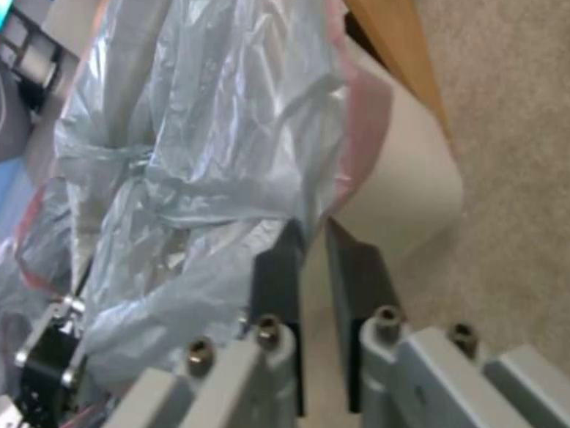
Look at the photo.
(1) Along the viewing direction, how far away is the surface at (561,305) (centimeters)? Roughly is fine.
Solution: 41
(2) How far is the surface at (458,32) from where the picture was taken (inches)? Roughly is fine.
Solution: 25
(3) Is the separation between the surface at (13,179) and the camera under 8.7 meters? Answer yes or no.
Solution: Yes.
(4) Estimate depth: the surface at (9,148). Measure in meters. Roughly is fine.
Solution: 4.21
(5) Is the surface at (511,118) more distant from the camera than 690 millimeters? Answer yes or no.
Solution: No.
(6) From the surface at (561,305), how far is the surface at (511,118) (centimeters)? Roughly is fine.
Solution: 21
